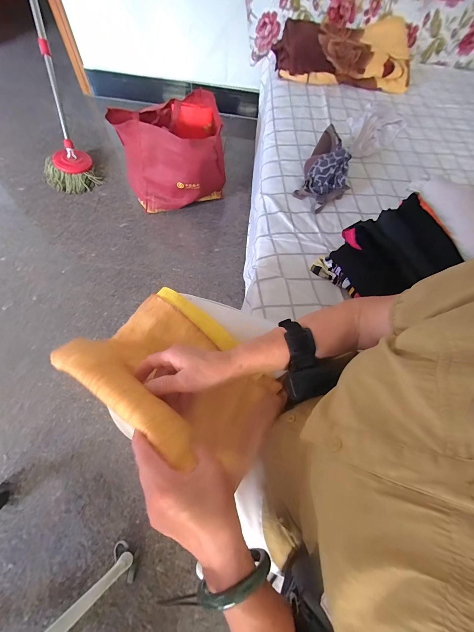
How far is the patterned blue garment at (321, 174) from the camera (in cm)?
67.8
